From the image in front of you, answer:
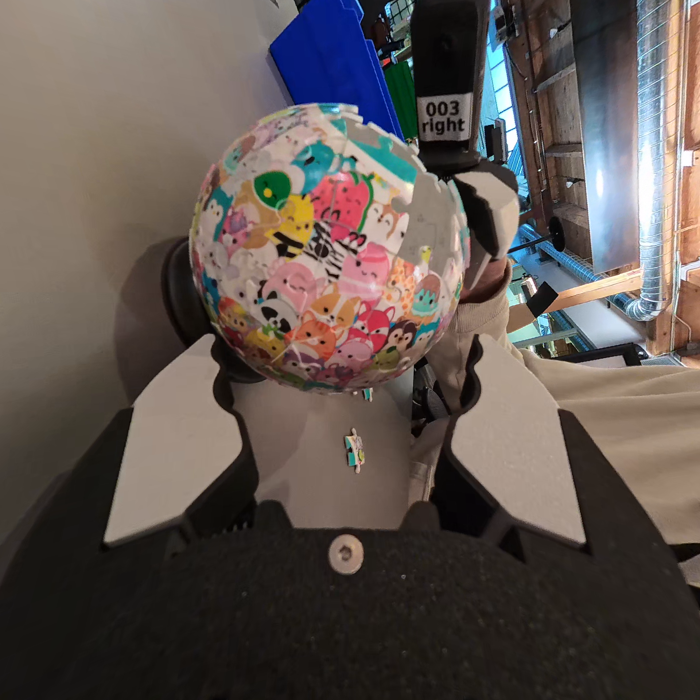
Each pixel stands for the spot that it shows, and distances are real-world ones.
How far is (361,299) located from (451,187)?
0.07 metres

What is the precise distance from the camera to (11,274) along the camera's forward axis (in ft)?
0.31

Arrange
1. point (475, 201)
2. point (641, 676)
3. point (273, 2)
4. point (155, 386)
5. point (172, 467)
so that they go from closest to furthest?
point (641, 676) < point (172, 467) < point (155, 386) < point (475, 201) < point (273, 2)

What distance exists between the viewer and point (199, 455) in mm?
69

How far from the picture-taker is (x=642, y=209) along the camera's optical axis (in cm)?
303.3

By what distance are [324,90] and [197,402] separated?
420mm

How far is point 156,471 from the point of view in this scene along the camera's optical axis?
66 millimetres

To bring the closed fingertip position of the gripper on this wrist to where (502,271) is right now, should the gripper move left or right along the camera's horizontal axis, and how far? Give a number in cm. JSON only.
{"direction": "right", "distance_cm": 14.9}

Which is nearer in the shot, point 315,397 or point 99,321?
point 99,321

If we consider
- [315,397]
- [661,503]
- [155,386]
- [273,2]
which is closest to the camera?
[155,386]

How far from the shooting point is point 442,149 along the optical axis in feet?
0.76

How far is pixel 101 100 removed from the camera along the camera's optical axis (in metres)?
0.14

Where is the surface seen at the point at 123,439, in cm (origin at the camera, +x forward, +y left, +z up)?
(7.3, 5.7, -2.2)

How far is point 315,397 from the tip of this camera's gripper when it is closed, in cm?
10.4

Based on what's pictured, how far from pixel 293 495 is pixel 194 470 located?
0.13 m

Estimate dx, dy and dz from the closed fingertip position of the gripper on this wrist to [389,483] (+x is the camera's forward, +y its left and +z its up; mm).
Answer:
(174, -43, -154)

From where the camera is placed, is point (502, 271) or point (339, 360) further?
point (502, 271)

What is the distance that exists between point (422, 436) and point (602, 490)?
16.82 inches

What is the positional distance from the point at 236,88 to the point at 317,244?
0.867ft

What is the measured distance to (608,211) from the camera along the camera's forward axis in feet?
11.59

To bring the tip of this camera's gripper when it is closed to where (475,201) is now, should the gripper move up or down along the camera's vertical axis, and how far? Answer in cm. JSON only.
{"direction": "up", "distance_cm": 6.8}

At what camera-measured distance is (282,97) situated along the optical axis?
33.8 centimetres

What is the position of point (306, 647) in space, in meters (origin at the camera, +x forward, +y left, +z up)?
(0.040, 0.006, -0.040)

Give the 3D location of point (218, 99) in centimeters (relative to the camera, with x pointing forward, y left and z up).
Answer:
(22.2, 9.9, 18.9)

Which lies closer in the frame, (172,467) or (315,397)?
(172,467)

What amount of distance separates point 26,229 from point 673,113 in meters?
4.34

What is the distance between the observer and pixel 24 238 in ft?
0.32
